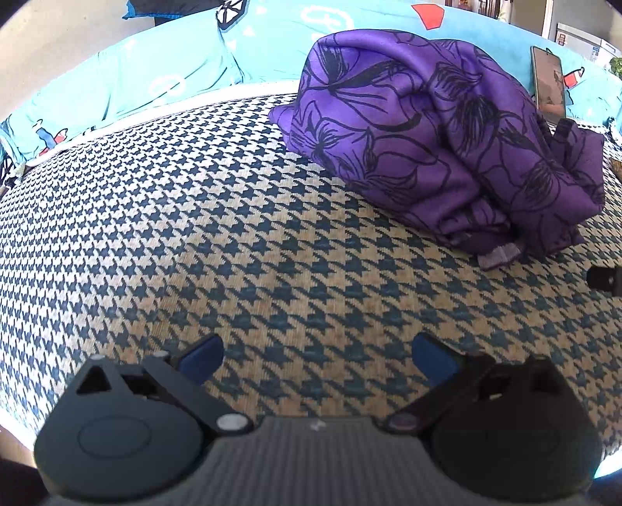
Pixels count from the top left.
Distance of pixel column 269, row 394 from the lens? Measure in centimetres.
18.0 cm
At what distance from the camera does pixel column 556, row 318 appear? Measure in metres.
0.189 m
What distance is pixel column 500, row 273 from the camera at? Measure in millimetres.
221 mm
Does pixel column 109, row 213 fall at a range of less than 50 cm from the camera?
yes
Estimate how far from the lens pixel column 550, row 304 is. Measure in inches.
7.8 in
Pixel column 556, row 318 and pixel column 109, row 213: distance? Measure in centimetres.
51.5 cm
